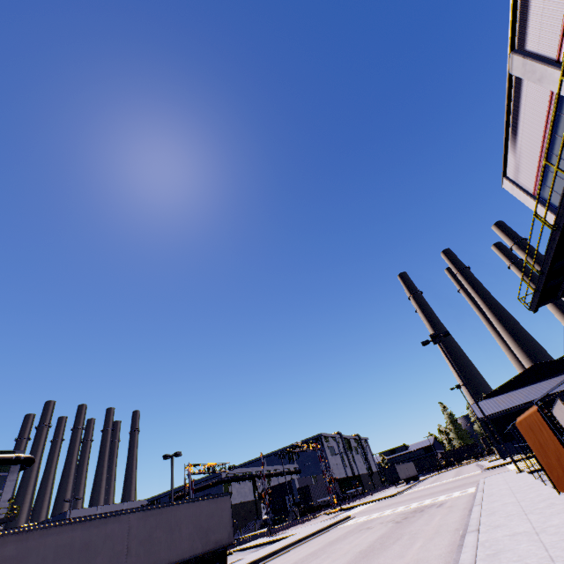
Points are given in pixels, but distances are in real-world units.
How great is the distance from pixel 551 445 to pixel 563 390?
46.3 metres

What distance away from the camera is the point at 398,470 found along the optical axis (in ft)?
183

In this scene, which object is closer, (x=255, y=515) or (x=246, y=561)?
(x=246, y=561)

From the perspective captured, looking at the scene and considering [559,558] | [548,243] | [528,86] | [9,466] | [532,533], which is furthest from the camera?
[9,466]

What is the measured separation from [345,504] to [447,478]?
17278 mm

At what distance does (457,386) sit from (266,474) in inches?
1881

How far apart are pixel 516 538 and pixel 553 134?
16.5 meters

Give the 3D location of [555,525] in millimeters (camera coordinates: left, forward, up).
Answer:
(-6027, 6211, -5367)

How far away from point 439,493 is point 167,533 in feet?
70.1

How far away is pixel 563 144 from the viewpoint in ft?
28.3

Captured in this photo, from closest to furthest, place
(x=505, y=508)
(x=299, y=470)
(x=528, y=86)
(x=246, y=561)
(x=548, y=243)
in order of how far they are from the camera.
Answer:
1. (x=505, y=508)
2. (x=548, y=243)
3. (x=528, y=86)
4. (x=246, y=561)
5. (x=299, y=470)

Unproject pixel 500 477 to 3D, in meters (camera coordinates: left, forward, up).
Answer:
(-14.85, 19.20, -13.29)

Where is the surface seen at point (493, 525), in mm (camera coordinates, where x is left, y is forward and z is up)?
(-5777, 7719, -6669)

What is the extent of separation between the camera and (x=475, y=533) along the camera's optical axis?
735cm

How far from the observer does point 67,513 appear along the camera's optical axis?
2968 inches

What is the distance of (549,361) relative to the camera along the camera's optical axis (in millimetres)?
44906

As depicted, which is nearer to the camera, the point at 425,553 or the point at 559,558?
the point at 559,558

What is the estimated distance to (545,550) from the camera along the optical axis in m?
5.07

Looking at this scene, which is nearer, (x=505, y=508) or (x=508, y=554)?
(x=508, y=554)

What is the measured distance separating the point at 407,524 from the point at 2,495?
44638 millimetres

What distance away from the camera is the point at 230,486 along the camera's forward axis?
5716cm

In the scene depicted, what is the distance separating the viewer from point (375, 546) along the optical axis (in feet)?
36.1

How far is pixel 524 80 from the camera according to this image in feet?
42.9
